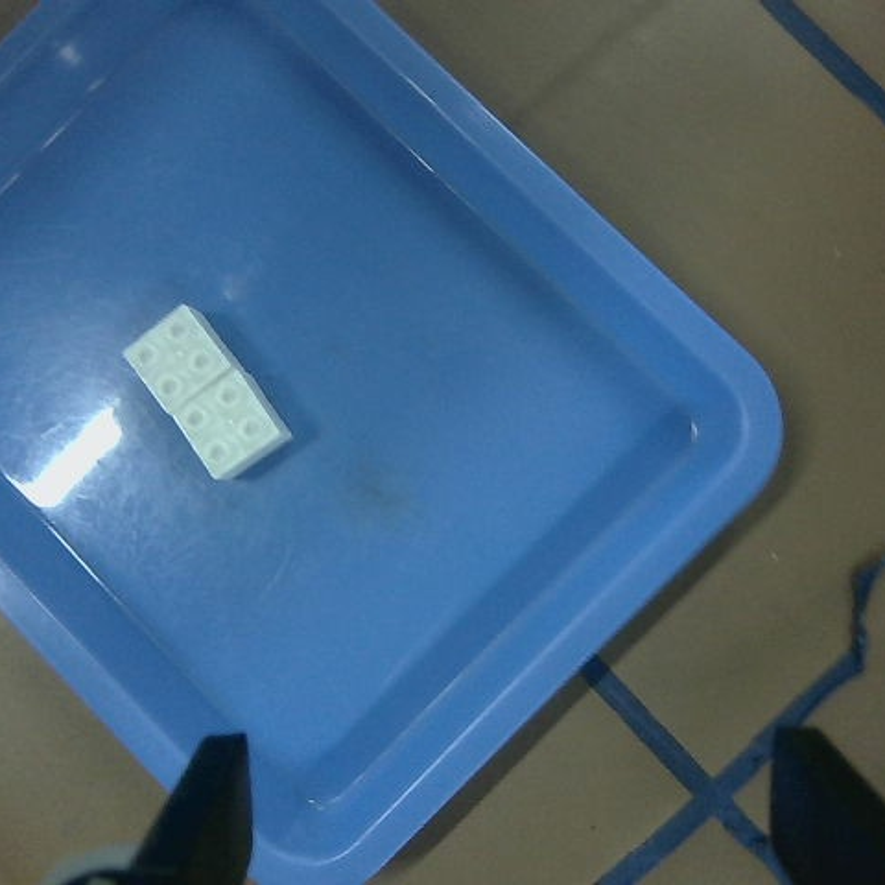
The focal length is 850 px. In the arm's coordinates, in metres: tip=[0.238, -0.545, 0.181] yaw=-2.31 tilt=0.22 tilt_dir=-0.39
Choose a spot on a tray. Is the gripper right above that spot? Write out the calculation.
Tray: pixel (526, 424)
Where the gripper would land: (511, 645)
Offset right in the image ≈ 0.008 m
Offset up in the image ≈ 0.086 m
Image right, in the arm's axes = (cos(yaw), sin(yaw)) = (cos(-2.31), sin(-2.31)) = (-0.674, -0.739)
Image up, in the arm's axes = (-sin(yaw), cos(yaw)) = (0.739, -0.674)
Move = offset right × image right + offset up × image up = 0.008 × (-0.674, -0.739) + 0.086 × (0.739, -0.674) = (0.058, -0.064) m
Goal = tip + move = (0.238, -0.545) + (0.058, -0.064) = (0.296, -0.609) m
Length of the move = √(0.058² + (-0.064)²) = 0.086 m
Lined up (within 0.02 m)? 0.086 ≥ 0.02, so no
